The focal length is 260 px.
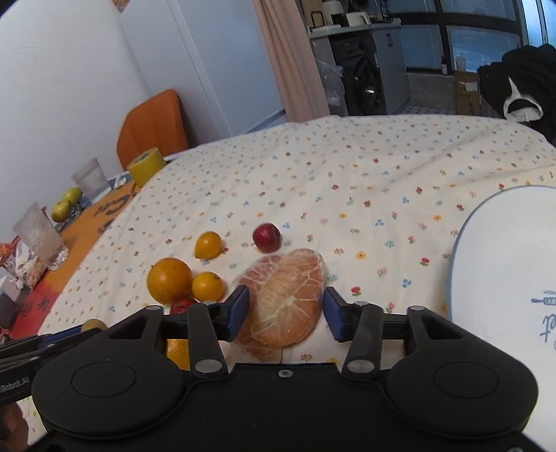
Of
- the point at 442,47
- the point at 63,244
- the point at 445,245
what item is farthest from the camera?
the point at 442,47

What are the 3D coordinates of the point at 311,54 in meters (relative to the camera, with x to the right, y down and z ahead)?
(0.122, -0.826, 1.018)

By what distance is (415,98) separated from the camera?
2150 mm

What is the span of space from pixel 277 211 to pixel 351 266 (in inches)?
4.08

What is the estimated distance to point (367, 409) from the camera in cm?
4.2

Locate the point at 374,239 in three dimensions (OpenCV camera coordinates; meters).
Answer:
(0.070, 0.008, 0.198)

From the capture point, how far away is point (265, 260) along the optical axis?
194 millimetres

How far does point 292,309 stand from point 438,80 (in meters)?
2.67

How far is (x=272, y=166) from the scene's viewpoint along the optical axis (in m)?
0.34

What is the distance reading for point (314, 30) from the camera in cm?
116.5

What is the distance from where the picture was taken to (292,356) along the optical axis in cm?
14.9

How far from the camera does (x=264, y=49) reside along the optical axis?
0.93m

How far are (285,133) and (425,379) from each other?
42.7cm

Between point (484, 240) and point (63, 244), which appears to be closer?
point (484, 240)

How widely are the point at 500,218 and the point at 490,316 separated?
2.72 inches

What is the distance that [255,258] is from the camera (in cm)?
22.5

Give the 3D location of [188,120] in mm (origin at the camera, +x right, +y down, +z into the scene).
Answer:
(-424, -478, 1008)

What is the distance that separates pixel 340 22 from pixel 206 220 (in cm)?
192.7

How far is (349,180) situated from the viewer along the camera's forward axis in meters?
0.27

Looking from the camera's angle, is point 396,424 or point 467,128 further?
point 467,128

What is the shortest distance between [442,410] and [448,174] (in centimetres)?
25.7

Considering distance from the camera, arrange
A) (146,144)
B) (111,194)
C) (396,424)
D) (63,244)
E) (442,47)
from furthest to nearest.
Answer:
(442,47), (146,144), (111,194), (63,244), (396,424)

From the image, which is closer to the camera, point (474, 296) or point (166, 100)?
point (474, 296)
